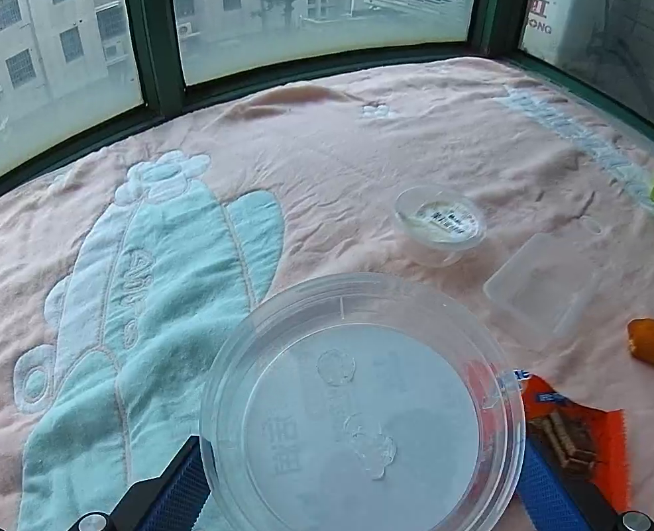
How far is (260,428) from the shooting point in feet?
0.369

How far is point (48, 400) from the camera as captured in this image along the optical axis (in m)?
0.211

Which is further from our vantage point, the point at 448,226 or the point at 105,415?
the point at 448,226

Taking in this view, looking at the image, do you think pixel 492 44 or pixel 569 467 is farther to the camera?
pixel 492 44

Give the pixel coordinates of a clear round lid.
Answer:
(362,430)

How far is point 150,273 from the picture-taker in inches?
11.24

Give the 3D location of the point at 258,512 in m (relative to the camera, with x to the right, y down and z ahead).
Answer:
(-0.021, 0.069, 0.100)

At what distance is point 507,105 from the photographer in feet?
1.654

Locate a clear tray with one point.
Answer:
(538,294)

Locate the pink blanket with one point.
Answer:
(296, 158)

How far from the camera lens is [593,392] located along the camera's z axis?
203mm

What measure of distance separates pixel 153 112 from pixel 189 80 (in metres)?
0.070

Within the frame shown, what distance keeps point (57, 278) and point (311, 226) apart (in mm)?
217

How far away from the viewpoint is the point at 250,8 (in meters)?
0.480

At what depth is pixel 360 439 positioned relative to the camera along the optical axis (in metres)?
0.110

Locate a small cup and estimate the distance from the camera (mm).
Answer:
(440, 221), 283 mm

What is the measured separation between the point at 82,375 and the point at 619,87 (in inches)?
52.29

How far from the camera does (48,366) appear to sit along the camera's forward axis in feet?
0.754

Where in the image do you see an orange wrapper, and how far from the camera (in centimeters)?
(574, 443), 15.4 centimeters

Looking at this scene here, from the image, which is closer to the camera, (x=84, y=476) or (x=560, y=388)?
(x=84, y=476)

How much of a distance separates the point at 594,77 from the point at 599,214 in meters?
0.854

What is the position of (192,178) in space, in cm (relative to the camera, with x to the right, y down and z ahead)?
(-12.8, -8.6, 37.1)
